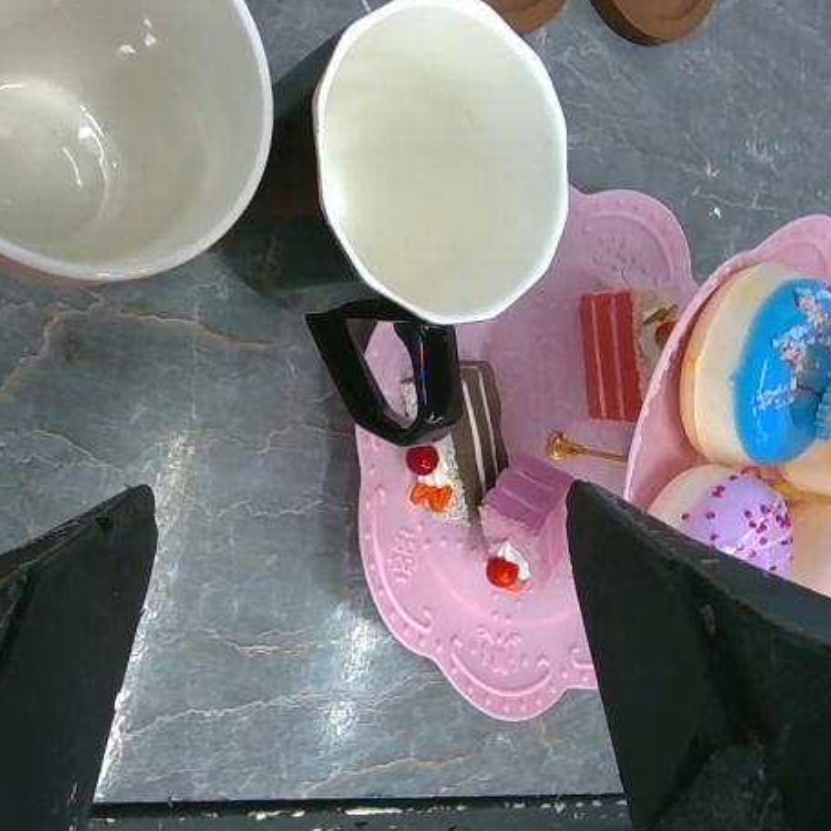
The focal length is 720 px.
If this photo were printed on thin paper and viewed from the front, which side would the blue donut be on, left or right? right
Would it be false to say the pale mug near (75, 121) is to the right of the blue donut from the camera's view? yes
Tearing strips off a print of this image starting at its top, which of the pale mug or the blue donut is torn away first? the pale mug
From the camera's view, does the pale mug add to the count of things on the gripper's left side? yes
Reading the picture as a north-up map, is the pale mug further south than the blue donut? no
